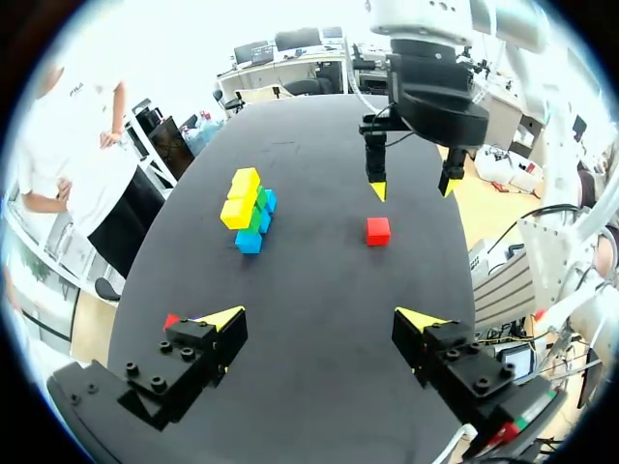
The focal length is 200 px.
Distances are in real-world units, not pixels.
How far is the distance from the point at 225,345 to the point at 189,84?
2851 millimetres

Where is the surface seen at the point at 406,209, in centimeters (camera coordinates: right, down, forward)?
(15.0, -4.6, 32.4)

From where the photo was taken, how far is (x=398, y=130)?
17.8 cm

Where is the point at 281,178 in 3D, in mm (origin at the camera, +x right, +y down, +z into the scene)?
(-75, -118, 400)

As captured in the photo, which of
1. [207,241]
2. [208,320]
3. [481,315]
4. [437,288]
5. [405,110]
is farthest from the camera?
[481,315]

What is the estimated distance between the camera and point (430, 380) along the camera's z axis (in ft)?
0.172

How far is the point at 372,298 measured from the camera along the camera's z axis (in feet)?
0.836

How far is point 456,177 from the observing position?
20.8 centimetres

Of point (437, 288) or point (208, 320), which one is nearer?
point (208, 320)

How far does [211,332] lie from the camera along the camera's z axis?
7.0 cm

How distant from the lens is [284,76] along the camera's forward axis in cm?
234.3

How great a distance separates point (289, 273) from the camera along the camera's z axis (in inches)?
11.35

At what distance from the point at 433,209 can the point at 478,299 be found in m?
0.467

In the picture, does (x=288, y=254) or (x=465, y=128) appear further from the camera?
(x=288, y=254)

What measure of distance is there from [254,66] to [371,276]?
2765 mm

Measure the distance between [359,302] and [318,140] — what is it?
1.273ft

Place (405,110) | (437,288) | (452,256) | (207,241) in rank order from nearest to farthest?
(405,110) → (437,288) → (452,256) → (207,241)

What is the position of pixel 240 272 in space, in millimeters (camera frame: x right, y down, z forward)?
(-122, 56, 297)

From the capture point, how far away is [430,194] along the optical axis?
1.101 feet

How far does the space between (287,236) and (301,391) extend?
230 millimetres

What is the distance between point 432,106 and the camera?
9.8cm

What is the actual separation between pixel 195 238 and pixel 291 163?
0.254m

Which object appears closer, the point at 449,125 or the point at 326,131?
the point at 449,125
